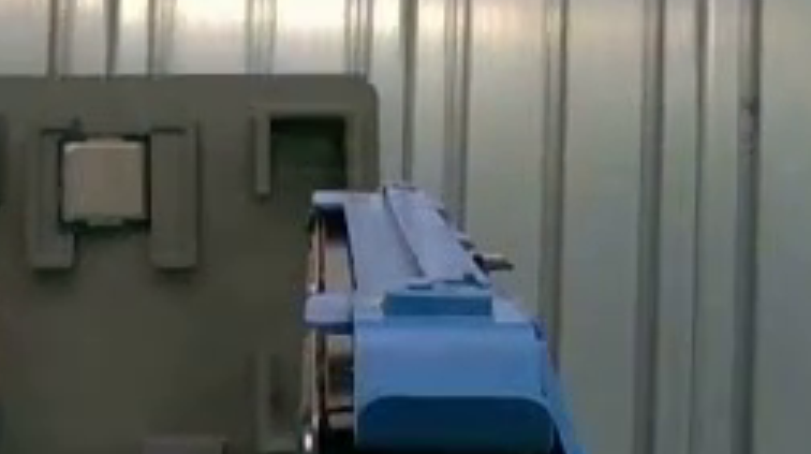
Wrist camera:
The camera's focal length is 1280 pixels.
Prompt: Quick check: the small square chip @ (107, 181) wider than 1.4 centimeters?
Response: yep

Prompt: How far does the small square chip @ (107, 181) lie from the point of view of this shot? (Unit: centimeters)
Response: 49.3 centimeters

